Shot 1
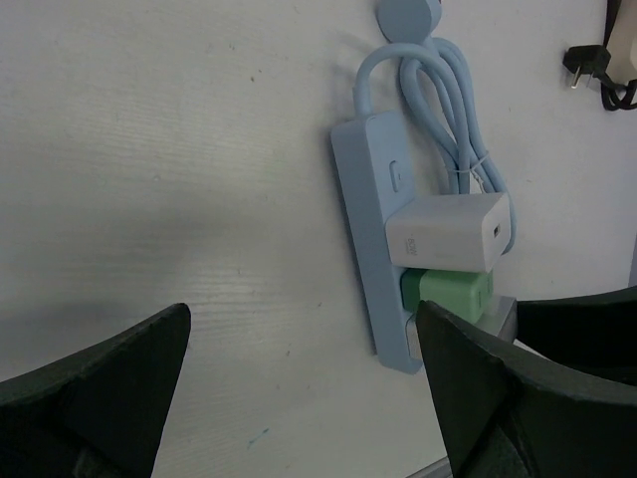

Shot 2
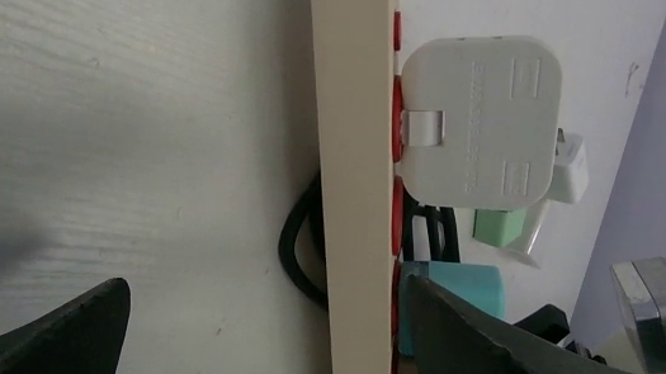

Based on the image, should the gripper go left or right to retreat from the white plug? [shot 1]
left
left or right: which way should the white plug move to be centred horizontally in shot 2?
left
